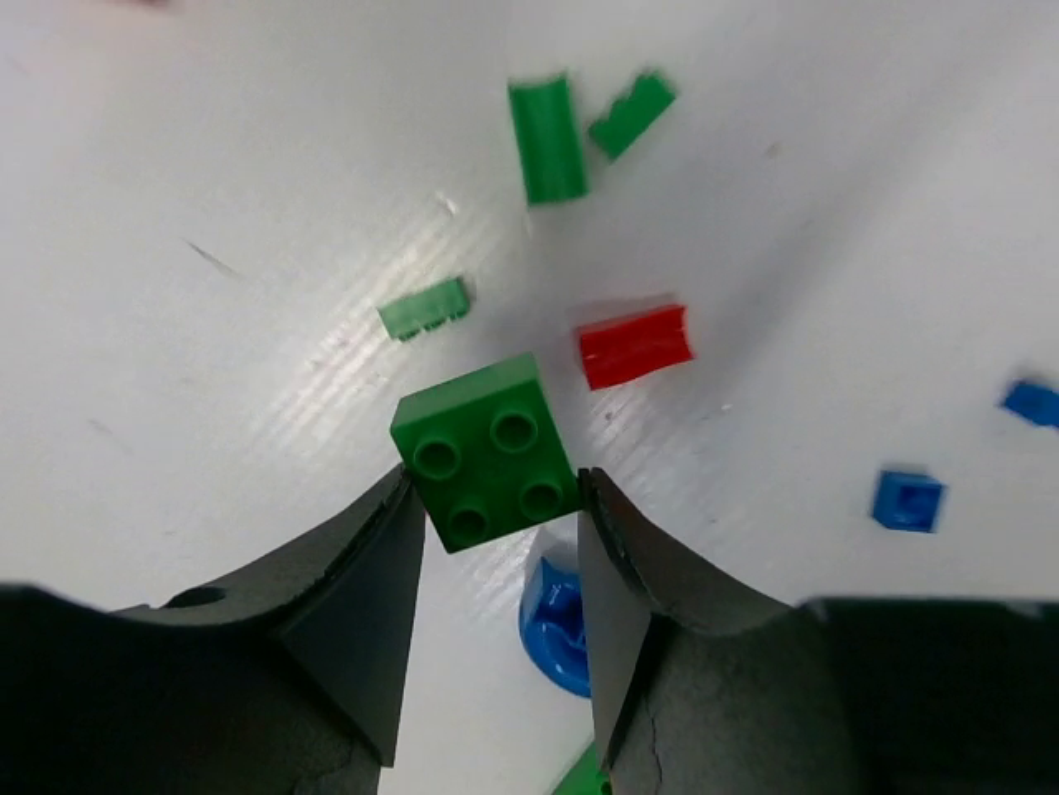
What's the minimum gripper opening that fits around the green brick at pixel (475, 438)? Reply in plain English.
The breadth of the green brick at pixel (475, 438) is about 3.0 centimeters.

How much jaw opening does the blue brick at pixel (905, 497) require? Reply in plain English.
The span of the blue brick at pixel (905, 497) from edge to edge is 1.9 centimeters.

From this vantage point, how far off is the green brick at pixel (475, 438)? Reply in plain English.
From the lens, the green brick at pixel (475, 438) is about 12.5 centimeters away.

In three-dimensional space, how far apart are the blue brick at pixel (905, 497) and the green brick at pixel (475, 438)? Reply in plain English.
Straight-line distance, the blue brick at pixel (905, 497) to the green brick at pixel (475, 438): 14.6 centimeters.

